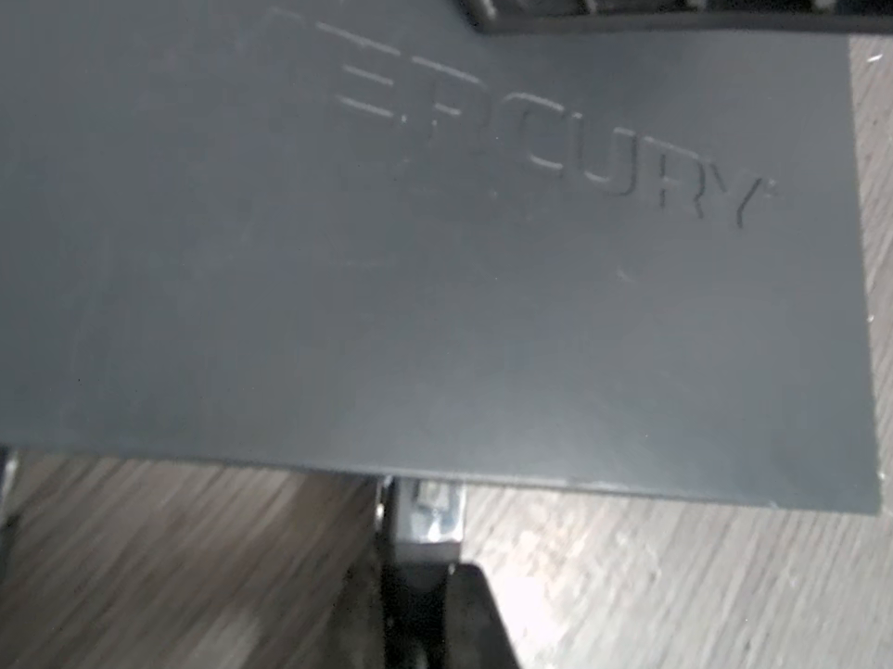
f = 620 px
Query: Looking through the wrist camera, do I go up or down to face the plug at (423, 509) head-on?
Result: up
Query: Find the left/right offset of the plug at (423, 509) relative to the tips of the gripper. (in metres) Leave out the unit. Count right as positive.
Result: +0.003
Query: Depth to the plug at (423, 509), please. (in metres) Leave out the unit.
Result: 0.090
